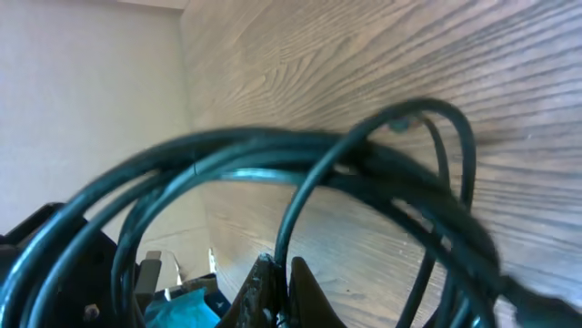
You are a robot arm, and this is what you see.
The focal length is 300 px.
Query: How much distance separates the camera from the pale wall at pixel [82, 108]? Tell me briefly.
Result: Depth: 73.4 centimetres.
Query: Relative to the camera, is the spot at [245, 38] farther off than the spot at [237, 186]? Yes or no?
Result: no
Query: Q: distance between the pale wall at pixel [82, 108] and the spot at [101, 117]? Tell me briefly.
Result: It's about 4.5 centimetres.
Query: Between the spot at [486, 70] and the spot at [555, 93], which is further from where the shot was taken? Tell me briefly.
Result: The spot at [486, 70], by depth.
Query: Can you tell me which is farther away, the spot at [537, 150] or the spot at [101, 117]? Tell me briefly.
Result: Probably the spot at [101, 117].
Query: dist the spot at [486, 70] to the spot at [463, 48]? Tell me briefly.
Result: 2.4 centimetres or so.
